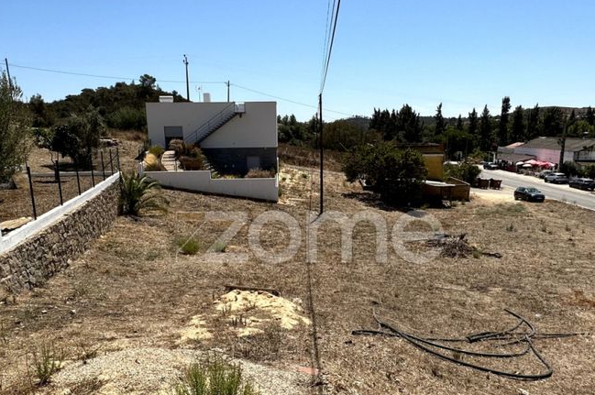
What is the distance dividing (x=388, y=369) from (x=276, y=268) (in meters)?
6.21

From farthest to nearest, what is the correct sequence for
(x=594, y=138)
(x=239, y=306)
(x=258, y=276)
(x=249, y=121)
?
(x=594, y=138) > (x=249, y=121) > (x=258, y=276) > (x=239, y=306)

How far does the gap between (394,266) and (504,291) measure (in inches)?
137

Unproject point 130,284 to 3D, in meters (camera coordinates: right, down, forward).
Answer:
(-3.74, 2.04, 9.79)

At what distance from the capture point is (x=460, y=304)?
10485 mm

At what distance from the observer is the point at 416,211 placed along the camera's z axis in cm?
2832

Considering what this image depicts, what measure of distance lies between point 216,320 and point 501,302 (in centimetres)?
743

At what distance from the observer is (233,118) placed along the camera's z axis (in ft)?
107

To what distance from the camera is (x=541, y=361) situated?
7.44 meters

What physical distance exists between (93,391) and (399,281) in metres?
9.05

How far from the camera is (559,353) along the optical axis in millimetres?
7829

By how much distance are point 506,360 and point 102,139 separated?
31.0 metres

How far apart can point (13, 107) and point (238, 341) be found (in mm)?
9479

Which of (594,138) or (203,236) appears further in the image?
(594,138)

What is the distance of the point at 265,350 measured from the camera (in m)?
6.78

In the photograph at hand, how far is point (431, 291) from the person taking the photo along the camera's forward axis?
1147cm

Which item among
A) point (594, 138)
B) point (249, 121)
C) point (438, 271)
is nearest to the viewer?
point (438, 271)

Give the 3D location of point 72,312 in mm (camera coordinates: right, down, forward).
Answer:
(-3964, 2109, 7678)

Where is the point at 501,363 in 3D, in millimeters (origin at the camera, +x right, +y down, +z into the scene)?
(3647, 2984, 7320)

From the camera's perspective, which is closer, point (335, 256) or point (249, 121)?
point (335, 256)

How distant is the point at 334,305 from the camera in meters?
9.63

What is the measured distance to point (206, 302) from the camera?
8.80 m

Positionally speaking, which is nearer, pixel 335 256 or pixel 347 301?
pixel 347 301
